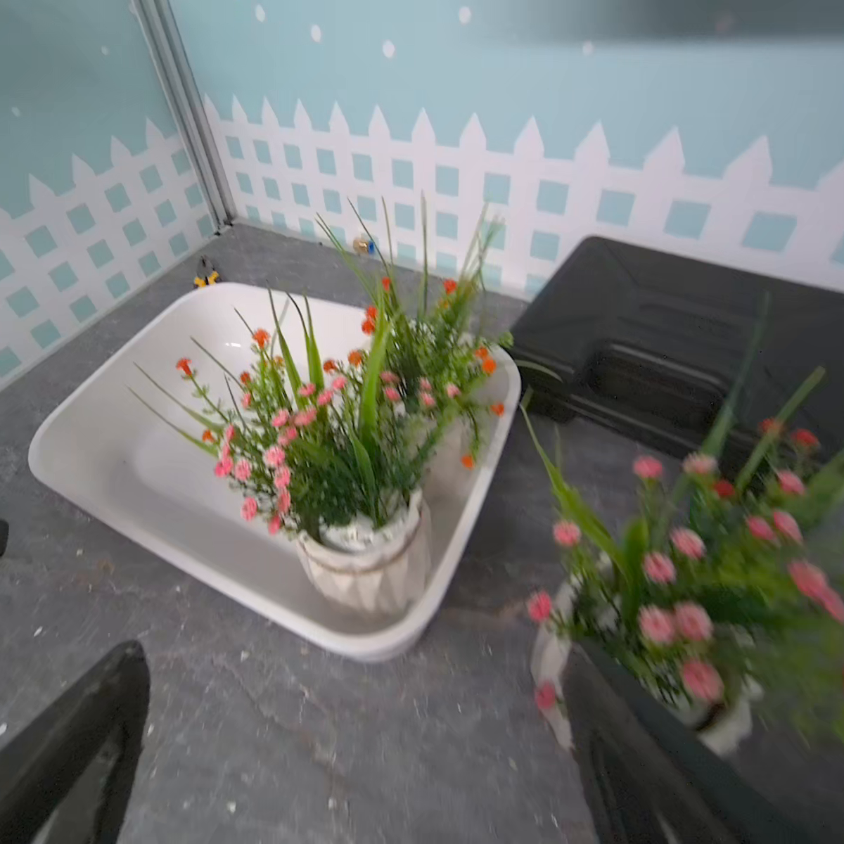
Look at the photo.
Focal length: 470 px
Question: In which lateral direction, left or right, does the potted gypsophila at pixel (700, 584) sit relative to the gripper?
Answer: Right

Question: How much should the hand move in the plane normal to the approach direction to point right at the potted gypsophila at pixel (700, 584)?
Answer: 12.6 centimeters to the right, then 4.5 centimeters down

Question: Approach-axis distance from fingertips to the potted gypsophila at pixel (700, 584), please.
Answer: About 6.9 centimeters

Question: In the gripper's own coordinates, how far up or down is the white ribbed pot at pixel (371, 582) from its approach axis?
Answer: 12.3 centimeters down

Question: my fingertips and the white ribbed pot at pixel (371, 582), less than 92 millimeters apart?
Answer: No

